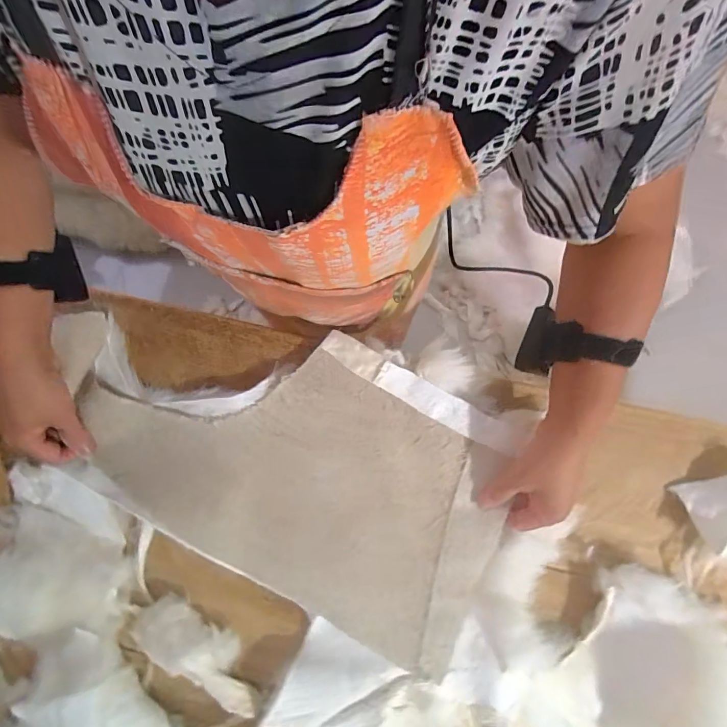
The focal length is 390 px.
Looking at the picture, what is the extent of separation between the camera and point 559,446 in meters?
0.357

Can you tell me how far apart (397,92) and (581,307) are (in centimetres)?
26.3

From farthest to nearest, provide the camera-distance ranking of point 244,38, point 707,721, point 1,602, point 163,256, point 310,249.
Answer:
point 163,256, point 1,602, point 707,721, point 310,249, point 244,38

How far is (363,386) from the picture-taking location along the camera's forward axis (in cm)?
43.8

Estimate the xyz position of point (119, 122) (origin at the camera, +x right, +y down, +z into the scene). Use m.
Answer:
(-0.127, -0.126, 0.203)

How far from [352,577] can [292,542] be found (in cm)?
7.1

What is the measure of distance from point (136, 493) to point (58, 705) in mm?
186

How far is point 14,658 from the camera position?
0.414 meters

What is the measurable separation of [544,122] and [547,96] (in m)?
0.020

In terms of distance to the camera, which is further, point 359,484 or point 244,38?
point 359,484

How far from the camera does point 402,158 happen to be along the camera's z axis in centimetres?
20.4

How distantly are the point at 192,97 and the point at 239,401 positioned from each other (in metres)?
0.306

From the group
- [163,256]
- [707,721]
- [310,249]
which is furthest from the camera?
[163,256]

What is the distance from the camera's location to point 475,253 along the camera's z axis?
1487mm

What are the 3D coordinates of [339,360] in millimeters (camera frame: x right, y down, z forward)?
(-28, -4, 442)

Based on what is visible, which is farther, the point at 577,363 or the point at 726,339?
the point at 726,339

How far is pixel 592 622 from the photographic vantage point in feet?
1.308

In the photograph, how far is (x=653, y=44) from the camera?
0.164 meters

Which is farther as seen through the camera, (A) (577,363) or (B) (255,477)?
(B) (255,477)

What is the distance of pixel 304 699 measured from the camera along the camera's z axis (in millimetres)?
382

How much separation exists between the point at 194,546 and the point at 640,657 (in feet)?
1.481

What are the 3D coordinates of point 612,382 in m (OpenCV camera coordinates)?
(0.220, 0.017, 0.343)

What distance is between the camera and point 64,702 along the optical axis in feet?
1.165
